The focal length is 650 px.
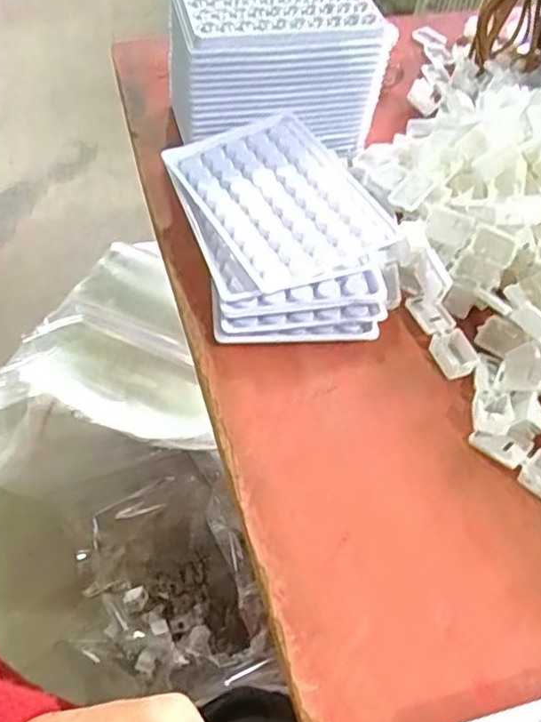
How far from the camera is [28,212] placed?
117.5 cm

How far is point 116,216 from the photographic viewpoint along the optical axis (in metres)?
1.20

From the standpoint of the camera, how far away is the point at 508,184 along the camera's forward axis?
1.312 ft

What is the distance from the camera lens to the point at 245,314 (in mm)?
360

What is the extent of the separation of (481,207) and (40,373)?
570 millimetres

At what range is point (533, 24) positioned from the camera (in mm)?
532

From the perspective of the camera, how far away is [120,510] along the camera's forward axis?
27.17 inches

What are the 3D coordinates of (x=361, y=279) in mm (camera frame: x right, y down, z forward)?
(52, -47, 376)

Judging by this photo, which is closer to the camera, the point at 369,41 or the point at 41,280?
the point at 369,41

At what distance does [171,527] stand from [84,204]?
678mm

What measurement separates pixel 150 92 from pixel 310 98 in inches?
6.03

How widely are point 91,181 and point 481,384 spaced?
3.409ft

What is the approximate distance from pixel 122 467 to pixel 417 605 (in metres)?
0.53

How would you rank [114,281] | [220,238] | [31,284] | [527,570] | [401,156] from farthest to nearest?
1. [31,284]
2. [114,281]
3. [401,156]
4. [220,238]
5. [527,570]

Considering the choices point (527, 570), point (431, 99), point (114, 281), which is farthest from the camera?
point (114, 281)

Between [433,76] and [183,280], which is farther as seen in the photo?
[433,76]

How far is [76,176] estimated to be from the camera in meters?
1.23

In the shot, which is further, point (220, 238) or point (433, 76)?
point (433, 76)

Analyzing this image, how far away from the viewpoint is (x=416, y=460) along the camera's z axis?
13.27 inches

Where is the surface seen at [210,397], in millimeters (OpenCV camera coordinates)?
(-32, 20, 346)

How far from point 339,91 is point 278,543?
0.972 ft

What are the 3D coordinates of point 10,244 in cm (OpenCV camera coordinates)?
(-44.8, -20.0, 111.6)

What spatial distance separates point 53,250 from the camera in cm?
114.2
